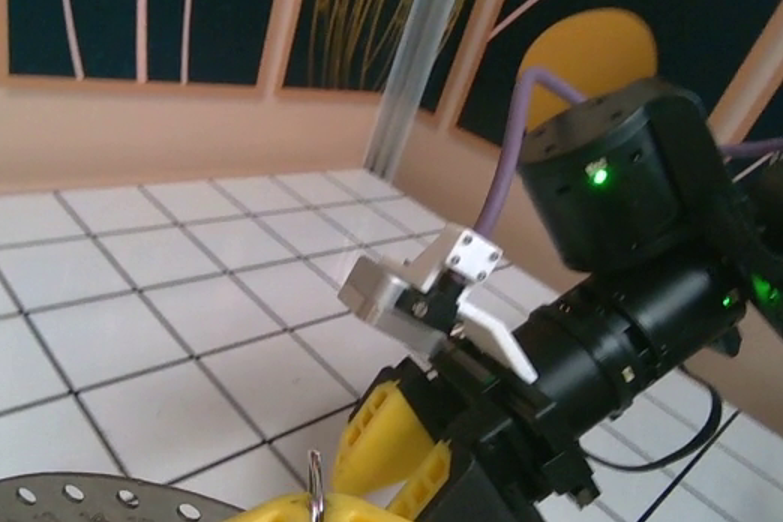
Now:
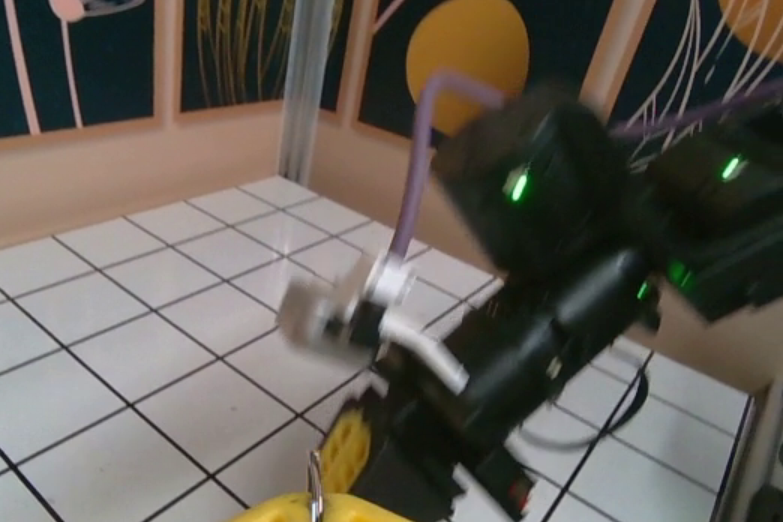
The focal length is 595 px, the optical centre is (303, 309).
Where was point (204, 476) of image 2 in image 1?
[259, 440]
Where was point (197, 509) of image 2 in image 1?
[247, 472]
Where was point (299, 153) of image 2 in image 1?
[389, 150]
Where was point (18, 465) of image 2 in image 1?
[79, 393]
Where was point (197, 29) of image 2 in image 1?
[314, 6]
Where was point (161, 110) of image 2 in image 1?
[264, 81]
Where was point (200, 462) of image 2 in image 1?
[257, 426]
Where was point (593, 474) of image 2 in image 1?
[664, 521]
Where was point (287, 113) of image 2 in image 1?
[384, 108]
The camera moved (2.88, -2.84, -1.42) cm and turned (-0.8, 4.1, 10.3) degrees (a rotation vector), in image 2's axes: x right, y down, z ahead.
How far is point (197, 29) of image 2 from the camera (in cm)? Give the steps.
Match in image 1: (314, 6)
Lens distortion: small
Without the rotation = (314, 6) rotated by (0.8, -4.1, -10.3) degrees = (216, 1)
Parallax in y = 1 - 29 = -28 px
Pixels from centre = 1 - 309 = -308 px
Depth = (focal length * move down - pixels from centre * move ahead) / parallax = (595 * (-2.84) - (-308) * (-1.42)) / (-28) = (-1689.8 - 437.36) / (-28) = -2127.16 / (-28) = 76.0 cm
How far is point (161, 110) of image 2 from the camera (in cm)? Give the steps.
Match in image 1: (264, 81)
Lens distortion: small
Without the rotation = (264, 81) rotated by (0.8, -4.1, -10.3) degrees = (179, 84)
Parallax in y = 84 - 110 = -26 px
Pixels from centre = 84 - 309 = -225 px
Depth = (focal length * move down - pixels from centre * move ahead) / parallax = (595 * (-2.84) - (-225) * (-1.42)) / (-26) = (-1689.8 - 319.5) / (-26) = -2009.3 / (-26) = 77.3 cm
